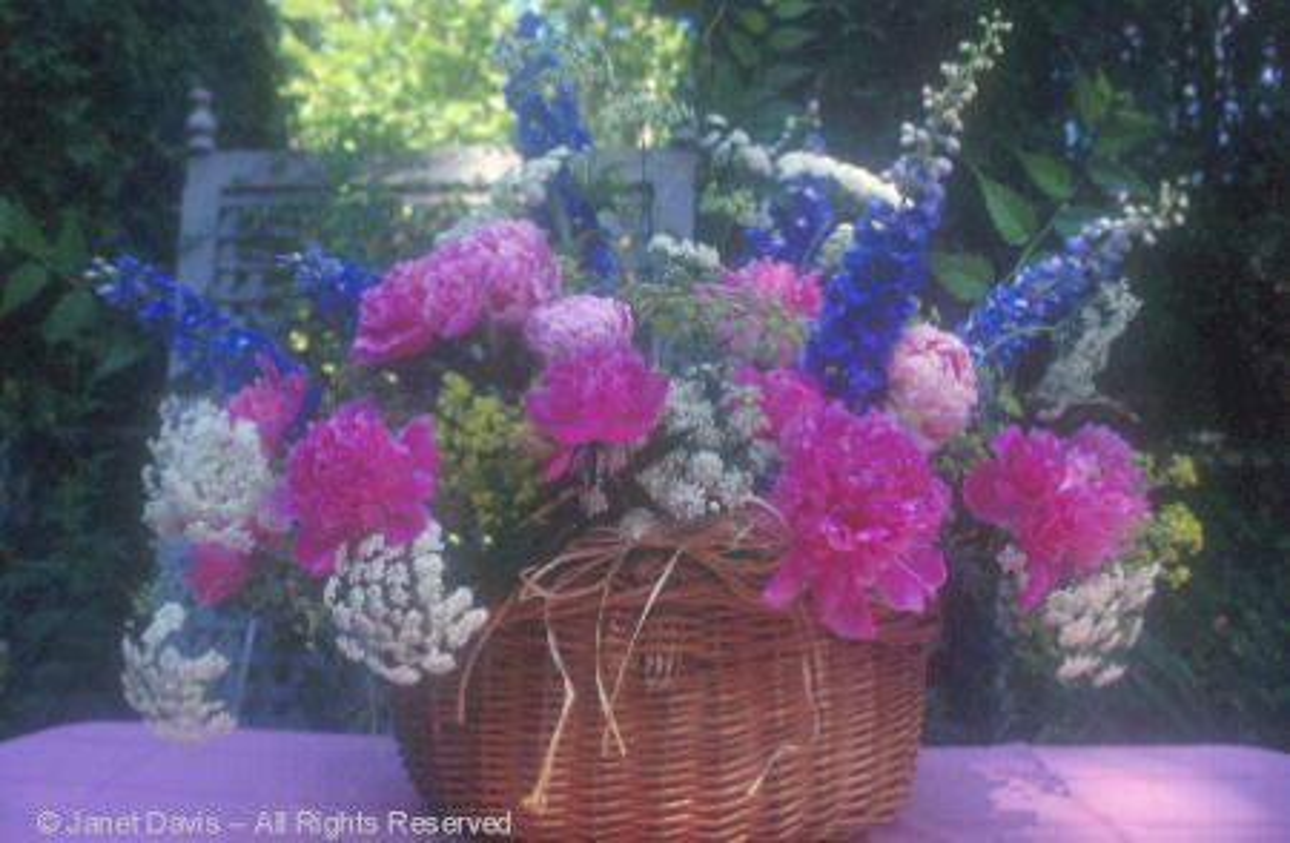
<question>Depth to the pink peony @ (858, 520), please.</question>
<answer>1.24m</answer>
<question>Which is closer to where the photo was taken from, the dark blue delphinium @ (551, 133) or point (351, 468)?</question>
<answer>point (351, 468)</answer>
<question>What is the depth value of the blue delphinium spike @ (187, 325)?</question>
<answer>1.43m</answer>
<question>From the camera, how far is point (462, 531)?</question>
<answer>1.29m</answer>
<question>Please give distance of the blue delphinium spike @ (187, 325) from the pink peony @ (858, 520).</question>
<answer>0.51m</answer>
